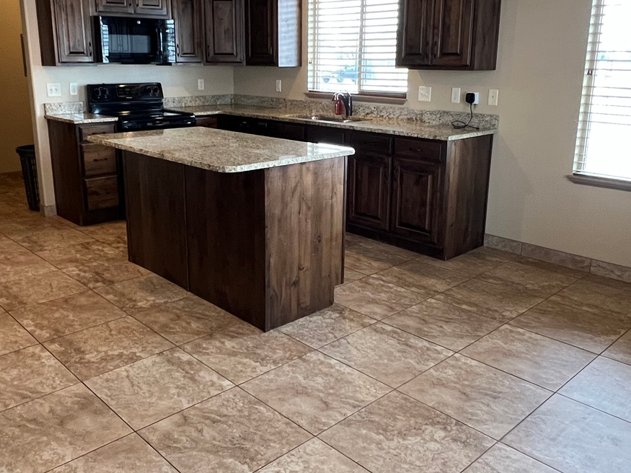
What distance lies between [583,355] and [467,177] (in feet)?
5.75

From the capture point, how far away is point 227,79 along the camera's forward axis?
21.8ft

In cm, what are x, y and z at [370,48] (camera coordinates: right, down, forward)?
(50, -176, 532)

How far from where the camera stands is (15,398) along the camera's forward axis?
2528mm

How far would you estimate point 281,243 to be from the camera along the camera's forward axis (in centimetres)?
316

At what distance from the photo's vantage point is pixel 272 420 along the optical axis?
2.42 meters

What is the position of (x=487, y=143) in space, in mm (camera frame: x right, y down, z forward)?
(1321, -739, 4503)

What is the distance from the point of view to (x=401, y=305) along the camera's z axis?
3.57 metres

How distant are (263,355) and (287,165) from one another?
98cm

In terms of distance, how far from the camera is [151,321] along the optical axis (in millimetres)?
3290

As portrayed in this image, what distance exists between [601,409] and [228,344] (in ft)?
5.78

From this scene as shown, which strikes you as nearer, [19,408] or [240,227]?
[19,408]

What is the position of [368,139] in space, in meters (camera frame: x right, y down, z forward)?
(0.42, -0.79, 4.64)

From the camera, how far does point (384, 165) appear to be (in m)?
4.58

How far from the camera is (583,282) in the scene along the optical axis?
4002 millimetres

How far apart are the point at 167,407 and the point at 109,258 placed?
2087mm

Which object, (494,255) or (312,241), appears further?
(494,255)

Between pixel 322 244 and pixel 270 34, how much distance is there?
3.24m

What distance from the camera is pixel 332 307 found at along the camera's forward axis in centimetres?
354

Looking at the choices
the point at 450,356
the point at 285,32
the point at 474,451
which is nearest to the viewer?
the point at 474,451

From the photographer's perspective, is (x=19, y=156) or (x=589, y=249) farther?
(x=19, y=156)

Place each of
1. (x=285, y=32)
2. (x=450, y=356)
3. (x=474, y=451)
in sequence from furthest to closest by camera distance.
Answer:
1. (x=285, y=32)
2. (x=450, y=356)
3. (x=474, y=451)

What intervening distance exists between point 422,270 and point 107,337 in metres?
2.18
